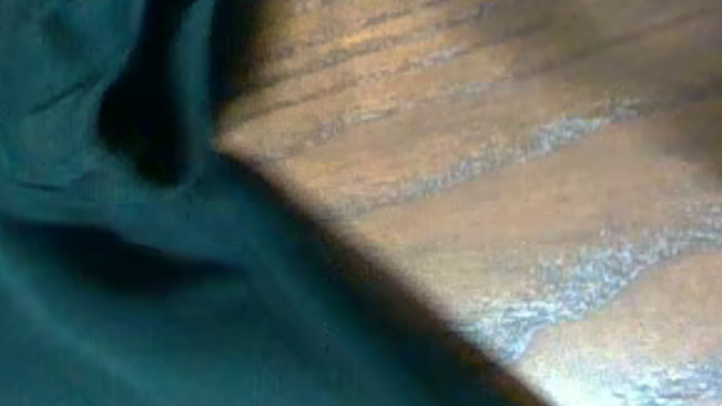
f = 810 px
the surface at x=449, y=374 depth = 0.17 m.
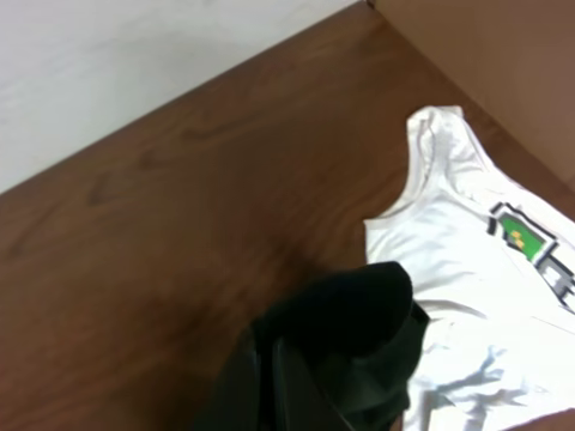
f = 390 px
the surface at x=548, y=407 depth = 0.43 m.
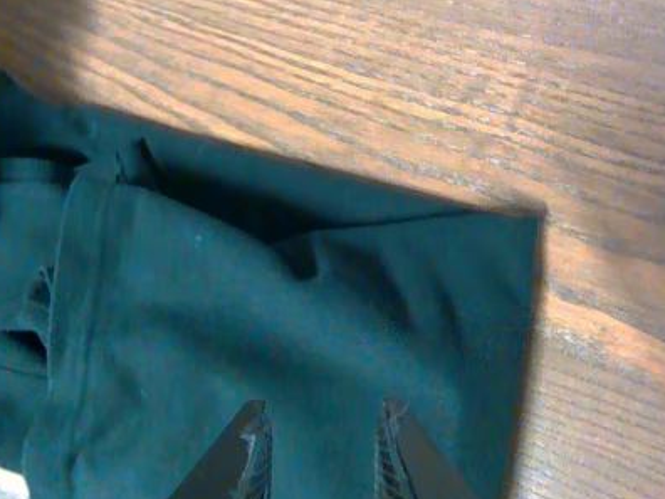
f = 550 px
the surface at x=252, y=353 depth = 0.26 m.
